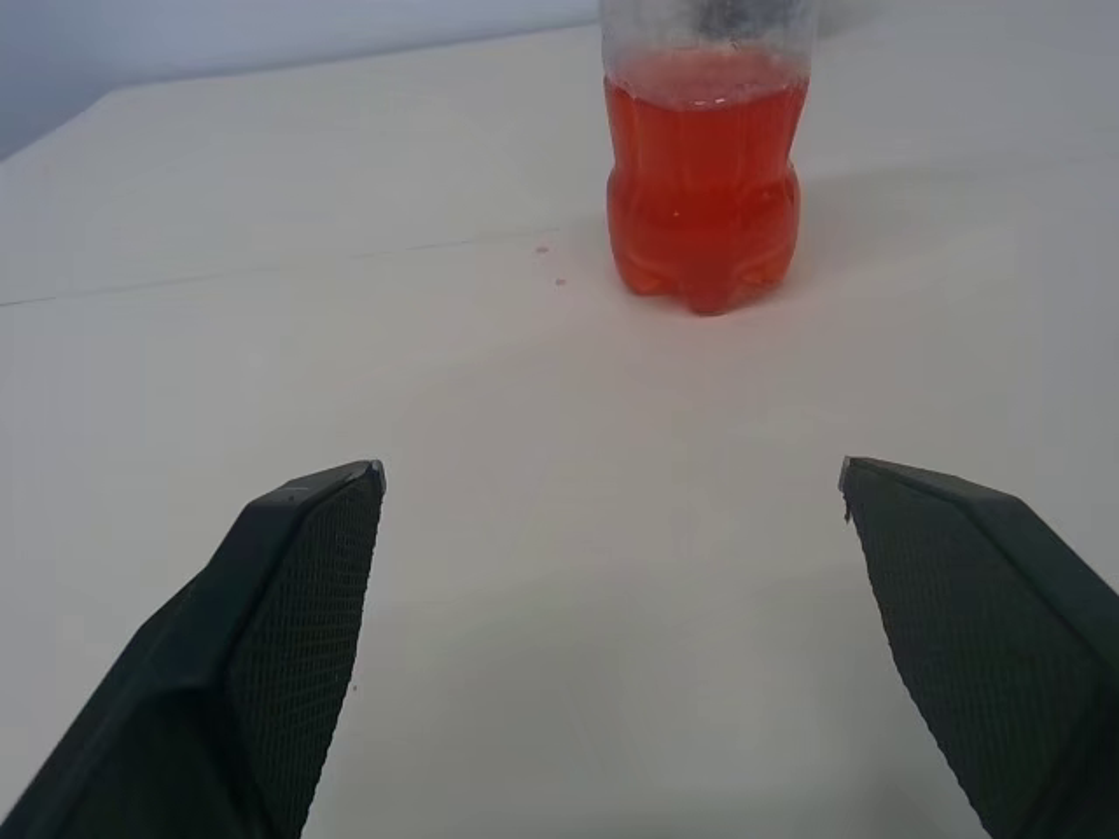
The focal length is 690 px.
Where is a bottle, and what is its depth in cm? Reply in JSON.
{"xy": [705, 74], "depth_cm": 18.8}
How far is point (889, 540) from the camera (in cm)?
9.0
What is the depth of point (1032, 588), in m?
0.064
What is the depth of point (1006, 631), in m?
0.067
